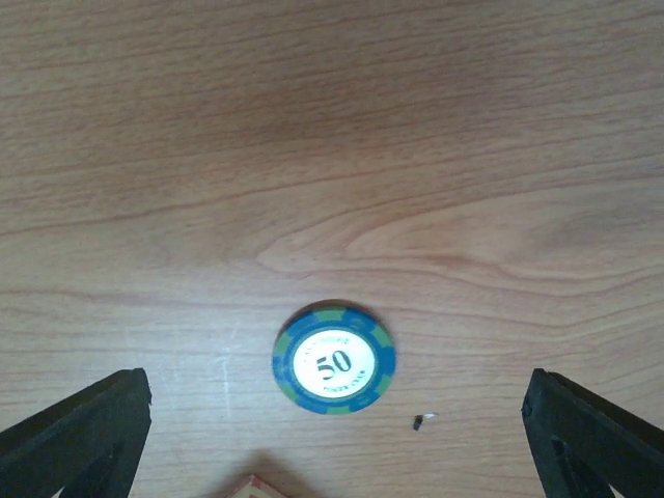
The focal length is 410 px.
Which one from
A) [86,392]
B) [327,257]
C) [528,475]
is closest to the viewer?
[86,392]

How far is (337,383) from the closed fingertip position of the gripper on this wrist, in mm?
40

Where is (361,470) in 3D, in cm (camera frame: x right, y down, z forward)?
(1.1, 8.2, 14.9)

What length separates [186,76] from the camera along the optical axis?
0.106m

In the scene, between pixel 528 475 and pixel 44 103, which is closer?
pixel 44 103

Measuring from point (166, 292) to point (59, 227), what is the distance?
0.117ft

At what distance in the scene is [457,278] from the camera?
0.126 m

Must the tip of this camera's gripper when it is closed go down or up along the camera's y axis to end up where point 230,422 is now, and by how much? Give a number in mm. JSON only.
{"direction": "down", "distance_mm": 27}

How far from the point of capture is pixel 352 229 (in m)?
0.120

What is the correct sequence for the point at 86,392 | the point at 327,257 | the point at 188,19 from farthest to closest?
the point at 327,257 → the point at 188,19 → the point at 86,392

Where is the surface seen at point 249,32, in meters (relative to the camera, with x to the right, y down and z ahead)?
(-0.021, -0.055, 0.102)

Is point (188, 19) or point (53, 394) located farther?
point (53, 394)

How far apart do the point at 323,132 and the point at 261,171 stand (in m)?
0.020

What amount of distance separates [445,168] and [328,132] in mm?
34

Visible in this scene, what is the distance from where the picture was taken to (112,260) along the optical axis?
0.400ft

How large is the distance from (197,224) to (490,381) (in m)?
0.109

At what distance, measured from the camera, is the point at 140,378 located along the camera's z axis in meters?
0.092

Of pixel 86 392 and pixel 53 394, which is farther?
pixel 53 394

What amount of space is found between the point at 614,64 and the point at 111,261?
15.2cm

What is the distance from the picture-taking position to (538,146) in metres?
0.113

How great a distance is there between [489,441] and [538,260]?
0.230 ft

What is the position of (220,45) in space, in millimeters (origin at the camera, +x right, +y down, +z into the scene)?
(-29, -52, 103)

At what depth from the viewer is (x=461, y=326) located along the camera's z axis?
0.430 feet

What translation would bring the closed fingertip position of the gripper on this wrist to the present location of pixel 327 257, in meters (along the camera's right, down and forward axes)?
(-0.003, -0.031, 0.027)

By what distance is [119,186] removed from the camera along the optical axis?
11.5 cm

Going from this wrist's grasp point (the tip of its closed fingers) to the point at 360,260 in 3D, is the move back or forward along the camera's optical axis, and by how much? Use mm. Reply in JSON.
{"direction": "forward", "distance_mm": 28}

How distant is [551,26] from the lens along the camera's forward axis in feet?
0.338
